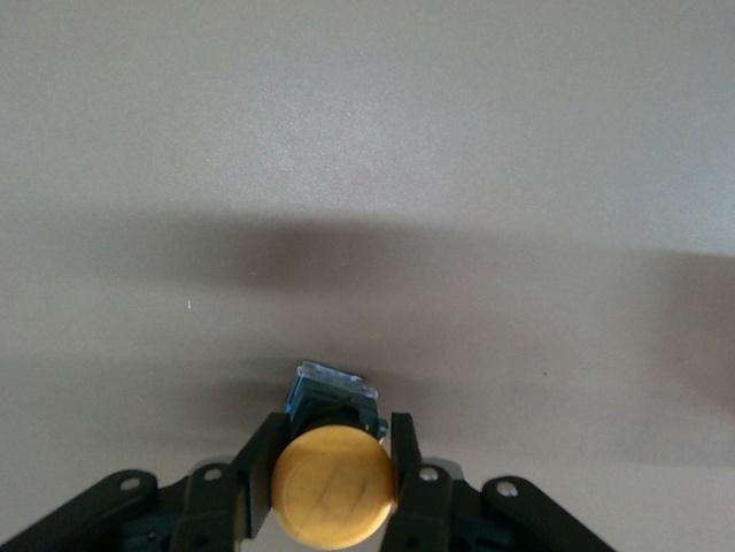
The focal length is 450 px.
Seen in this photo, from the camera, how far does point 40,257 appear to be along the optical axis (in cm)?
18.9

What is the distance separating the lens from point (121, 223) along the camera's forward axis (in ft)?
0.622

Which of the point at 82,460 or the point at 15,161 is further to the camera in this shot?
the point at 82,460

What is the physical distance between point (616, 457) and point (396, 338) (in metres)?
0.135

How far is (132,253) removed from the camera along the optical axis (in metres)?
0.192

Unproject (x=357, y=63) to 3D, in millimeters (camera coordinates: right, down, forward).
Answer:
(-5, -91, 188)

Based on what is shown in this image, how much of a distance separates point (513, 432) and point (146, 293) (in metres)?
0.187

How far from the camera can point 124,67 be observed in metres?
0.180

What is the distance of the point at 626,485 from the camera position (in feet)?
0.767

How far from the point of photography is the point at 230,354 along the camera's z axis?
20.3cm

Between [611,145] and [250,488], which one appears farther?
[611,145]

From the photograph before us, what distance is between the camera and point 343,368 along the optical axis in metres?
0.209

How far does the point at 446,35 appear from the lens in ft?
0.620

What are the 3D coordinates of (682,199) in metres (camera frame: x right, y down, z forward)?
(0.149, -0.037, 0.211)

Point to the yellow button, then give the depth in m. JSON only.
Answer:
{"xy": [333, 485], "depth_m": 0.135}

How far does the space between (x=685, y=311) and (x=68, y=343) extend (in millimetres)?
293

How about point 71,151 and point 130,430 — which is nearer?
point 71,151

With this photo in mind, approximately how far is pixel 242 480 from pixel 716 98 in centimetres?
25.3
